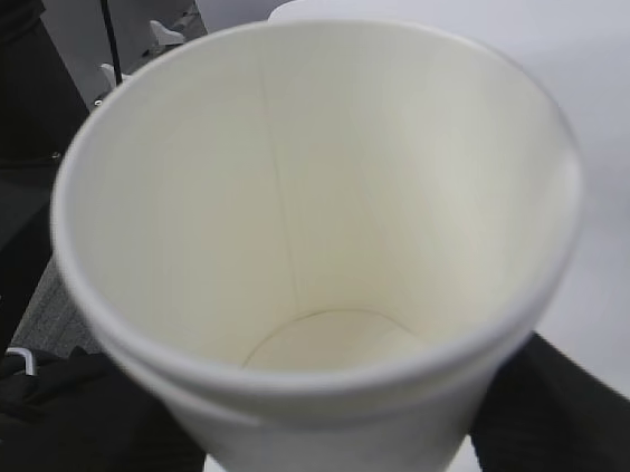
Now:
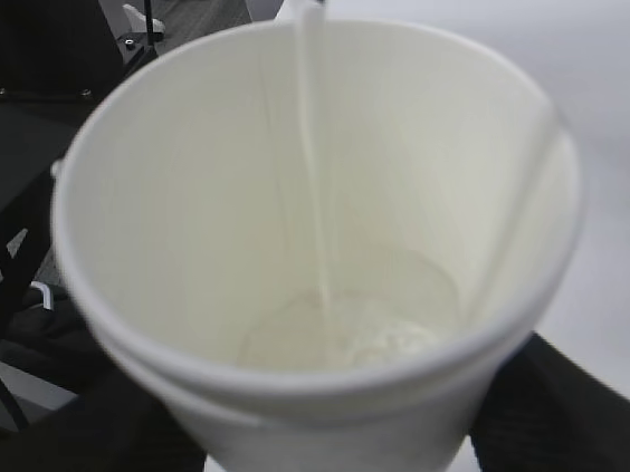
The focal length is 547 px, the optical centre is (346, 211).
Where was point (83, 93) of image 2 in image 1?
[53, 155]
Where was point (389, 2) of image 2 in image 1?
hidden
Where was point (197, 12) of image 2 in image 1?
hidden
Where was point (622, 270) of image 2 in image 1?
[593, 292]
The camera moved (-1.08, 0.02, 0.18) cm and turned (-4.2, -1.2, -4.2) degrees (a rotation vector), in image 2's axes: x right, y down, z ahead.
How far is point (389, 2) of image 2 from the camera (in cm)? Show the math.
Same point in image 1: hidden, so can't triangulate
Depth ≈ 55.6 cm
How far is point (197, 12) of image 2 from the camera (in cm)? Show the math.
Same point in image 1: hidden, so can't triangulate
Depth ≈ 251.1 cm
